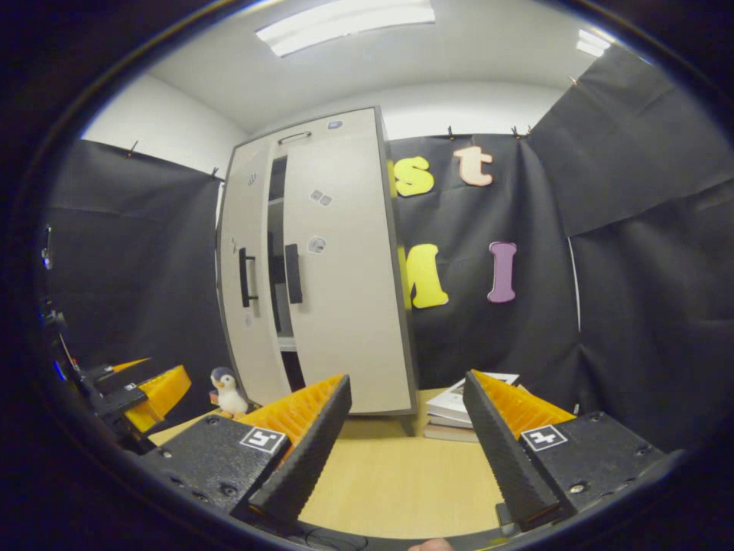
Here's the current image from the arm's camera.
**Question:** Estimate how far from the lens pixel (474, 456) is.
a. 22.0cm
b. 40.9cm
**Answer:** b. 40.9cm

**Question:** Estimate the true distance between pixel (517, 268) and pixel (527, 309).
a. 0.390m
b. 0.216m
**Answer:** b. 0.216m

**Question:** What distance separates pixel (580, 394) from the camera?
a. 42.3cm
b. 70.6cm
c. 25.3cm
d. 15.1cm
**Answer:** b. 70.6cm

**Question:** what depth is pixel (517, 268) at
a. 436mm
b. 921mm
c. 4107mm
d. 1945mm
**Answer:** b. 921mm

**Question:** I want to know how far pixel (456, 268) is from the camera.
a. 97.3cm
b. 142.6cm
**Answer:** a. 97.3cm

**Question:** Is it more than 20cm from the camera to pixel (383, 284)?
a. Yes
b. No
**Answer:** a. Yes

